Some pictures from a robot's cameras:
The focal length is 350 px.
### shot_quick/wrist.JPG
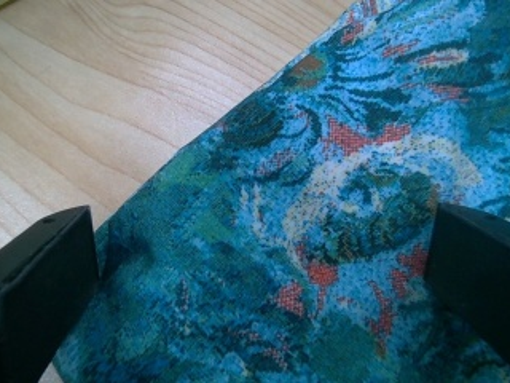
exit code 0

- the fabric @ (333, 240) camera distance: 0.086 meters
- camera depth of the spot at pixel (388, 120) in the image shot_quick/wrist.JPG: 0.098 meters
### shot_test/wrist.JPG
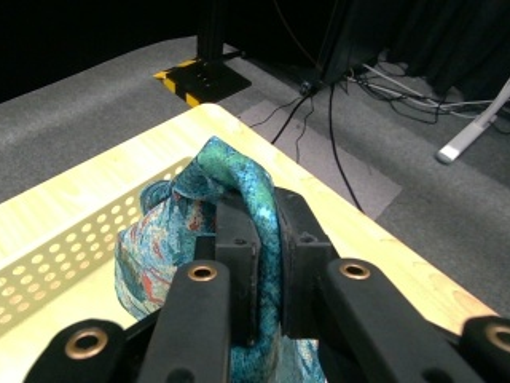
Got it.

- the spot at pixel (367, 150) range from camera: 1.523 meters
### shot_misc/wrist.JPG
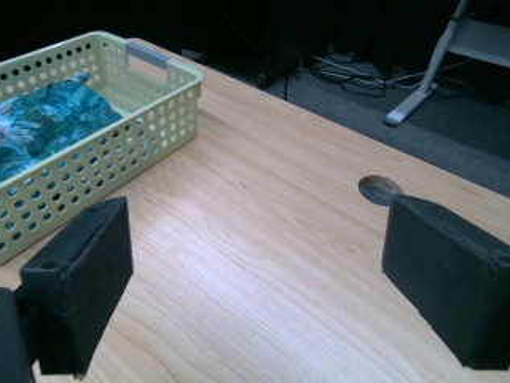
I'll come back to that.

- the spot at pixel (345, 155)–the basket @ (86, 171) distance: 0.300 meters
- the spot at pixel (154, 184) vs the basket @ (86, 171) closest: The basket @ (86, 171)
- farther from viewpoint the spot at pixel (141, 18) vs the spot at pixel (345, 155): The spot at pixel (141, 18)
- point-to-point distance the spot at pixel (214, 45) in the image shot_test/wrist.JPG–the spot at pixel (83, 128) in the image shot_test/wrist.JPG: 0.659 meters
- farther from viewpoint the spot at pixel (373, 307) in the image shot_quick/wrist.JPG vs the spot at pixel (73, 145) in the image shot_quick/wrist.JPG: The spot at pixel (73, 145) in the image shot_quick/wrist.JPG
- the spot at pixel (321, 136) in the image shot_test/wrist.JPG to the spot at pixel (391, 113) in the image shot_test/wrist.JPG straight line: 0.423 meters
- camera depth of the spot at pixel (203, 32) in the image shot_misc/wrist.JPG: 1.772 meters
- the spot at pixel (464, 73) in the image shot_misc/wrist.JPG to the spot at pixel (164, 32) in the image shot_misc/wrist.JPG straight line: 1.587 meters
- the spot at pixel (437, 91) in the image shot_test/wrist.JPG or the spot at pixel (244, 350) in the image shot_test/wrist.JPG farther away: The spot at pixel (437, 91) in the image shot_test/wrist.JPG
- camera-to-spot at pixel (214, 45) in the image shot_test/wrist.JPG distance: 1.503 meters
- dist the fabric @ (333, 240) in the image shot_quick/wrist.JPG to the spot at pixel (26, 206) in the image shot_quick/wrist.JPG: 0.092 meters
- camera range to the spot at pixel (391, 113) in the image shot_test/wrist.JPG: 1.714 meters
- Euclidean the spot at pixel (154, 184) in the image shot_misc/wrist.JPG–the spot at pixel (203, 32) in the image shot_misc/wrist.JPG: 1.620 meters
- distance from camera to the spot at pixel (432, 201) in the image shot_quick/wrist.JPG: 0.093 meters
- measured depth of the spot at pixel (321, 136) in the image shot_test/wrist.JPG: 1.541 meters
